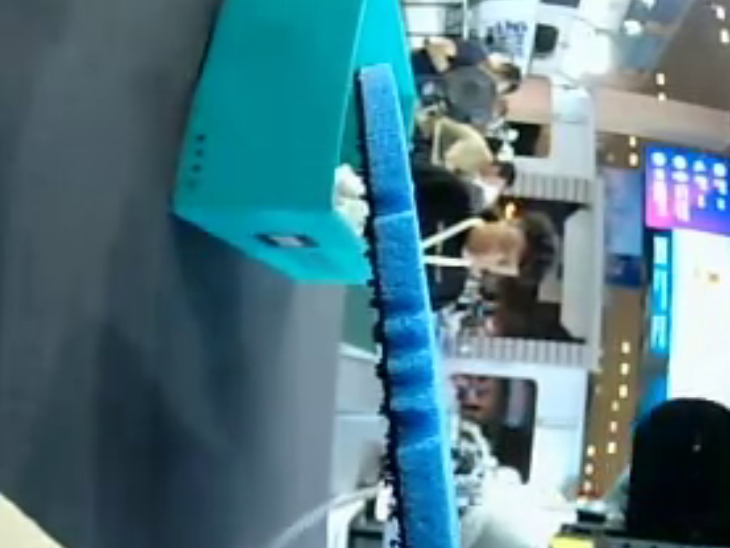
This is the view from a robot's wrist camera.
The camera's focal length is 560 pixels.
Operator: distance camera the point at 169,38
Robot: 40 centimetres.
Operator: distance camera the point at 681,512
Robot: 25 centimetres.
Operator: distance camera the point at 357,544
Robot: 321 centimetres.
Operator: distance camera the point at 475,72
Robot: 284 centimetres.
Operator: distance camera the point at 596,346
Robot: 590 centimetres.
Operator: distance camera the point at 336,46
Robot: 44 centimetres.
